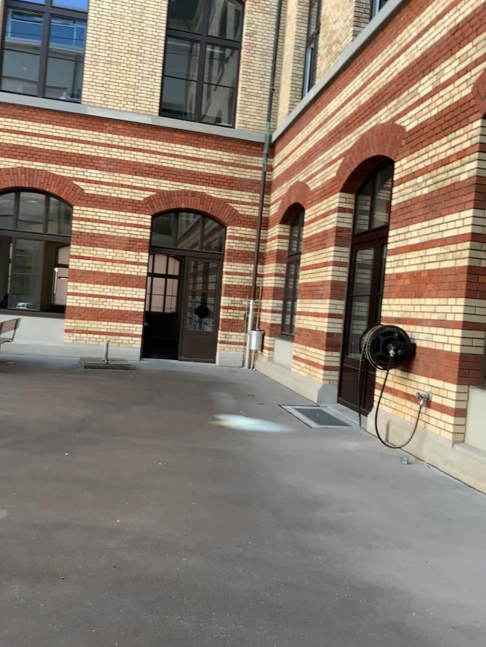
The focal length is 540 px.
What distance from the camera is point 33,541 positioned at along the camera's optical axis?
2953mm

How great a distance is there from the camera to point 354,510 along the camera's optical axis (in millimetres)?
3676

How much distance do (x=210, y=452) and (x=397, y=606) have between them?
8.39 feet

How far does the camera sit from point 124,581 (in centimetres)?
260

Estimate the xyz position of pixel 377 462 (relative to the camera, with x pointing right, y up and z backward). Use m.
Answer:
(1.17, -1.24, -4.76)

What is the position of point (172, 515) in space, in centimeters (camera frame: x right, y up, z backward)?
(-46, -123, -343)

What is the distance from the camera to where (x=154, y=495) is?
376 cm

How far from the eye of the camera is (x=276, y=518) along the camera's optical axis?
348 centimetres

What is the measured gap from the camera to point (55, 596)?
245 centimetres

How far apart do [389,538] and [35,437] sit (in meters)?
3.26

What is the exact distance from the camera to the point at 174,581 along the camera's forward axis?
104 inches

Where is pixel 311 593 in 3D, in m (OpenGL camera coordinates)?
(0.32, -1.31, -2.58)

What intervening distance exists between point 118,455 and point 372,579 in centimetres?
254

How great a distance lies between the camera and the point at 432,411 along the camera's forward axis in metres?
4.98

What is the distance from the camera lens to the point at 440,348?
4.99 meters
